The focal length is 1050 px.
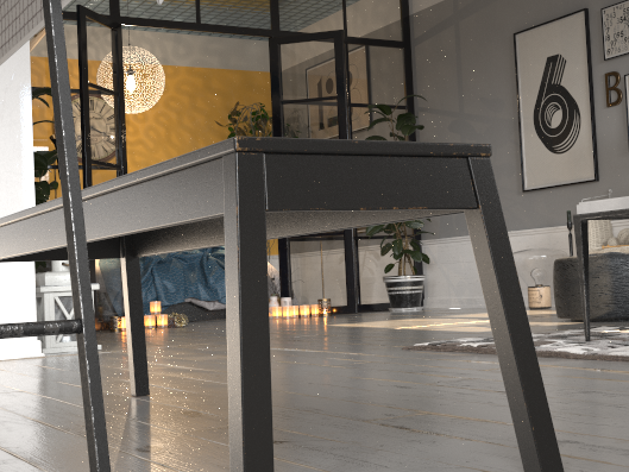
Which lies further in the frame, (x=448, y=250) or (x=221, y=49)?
(x=221, y=49)

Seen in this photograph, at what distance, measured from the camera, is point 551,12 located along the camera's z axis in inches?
304

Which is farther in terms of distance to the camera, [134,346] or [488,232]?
[134,346]

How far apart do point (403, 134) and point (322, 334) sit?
4.10 metres

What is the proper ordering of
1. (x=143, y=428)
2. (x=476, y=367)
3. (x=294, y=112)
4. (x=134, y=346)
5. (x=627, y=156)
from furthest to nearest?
(x=294, y=112) > (x=627, y=156) > (x=476, y=367) > (x=134, y=346) > (x=143, y=428)

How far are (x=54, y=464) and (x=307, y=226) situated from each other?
59 centimetres

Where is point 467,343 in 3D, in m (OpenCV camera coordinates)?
(0.56, 0.39, 3.82)

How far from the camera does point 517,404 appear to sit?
55.1 inches

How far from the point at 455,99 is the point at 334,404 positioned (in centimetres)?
670

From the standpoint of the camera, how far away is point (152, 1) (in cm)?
826

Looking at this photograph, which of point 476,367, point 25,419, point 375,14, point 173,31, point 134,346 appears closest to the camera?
point 25,419

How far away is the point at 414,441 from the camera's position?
1783mm

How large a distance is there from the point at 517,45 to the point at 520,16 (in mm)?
231

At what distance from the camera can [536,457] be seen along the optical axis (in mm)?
1377

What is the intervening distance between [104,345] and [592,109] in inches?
149

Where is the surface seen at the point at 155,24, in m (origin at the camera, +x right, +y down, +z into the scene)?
(-1.23, -1.65, 8.25)

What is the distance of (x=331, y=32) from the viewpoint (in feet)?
28.1

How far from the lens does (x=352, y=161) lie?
135 cm

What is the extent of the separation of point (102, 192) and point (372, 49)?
302 inches

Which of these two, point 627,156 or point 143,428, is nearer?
point 143,428

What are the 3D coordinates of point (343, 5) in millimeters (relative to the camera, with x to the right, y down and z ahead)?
(249, -1995, 9077)

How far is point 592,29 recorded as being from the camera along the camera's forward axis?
24.1 ft

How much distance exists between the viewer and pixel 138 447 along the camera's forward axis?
1900mm
